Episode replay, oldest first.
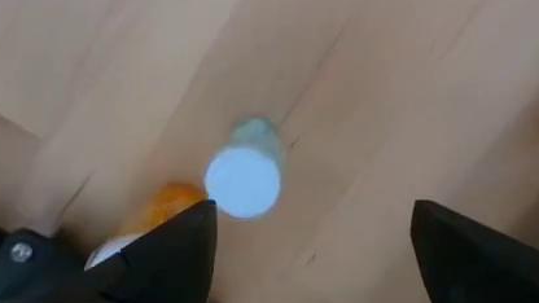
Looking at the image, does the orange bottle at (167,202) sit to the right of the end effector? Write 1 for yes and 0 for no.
0
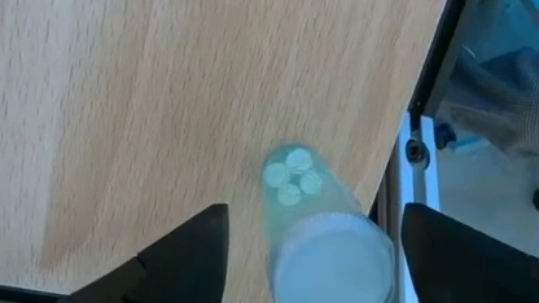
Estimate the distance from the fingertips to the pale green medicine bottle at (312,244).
1.8 cm.
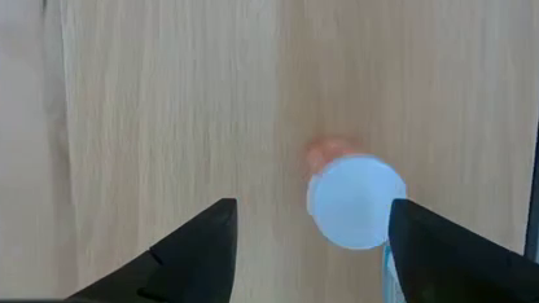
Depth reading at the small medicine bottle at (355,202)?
11.6 cm.
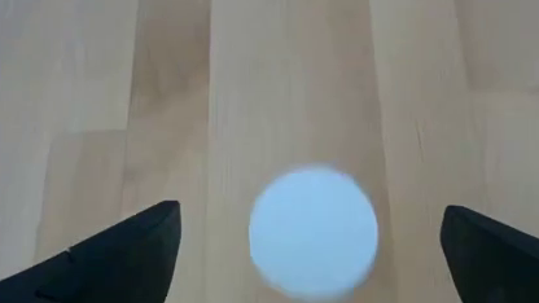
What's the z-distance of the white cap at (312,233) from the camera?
14.4 cm.
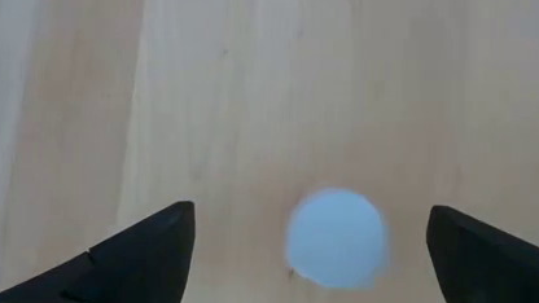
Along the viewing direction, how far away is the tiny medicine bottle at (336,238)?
11.0 cm.
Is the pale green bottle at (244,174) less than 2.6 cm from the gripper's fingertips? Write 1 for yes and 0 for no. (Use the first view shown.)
0
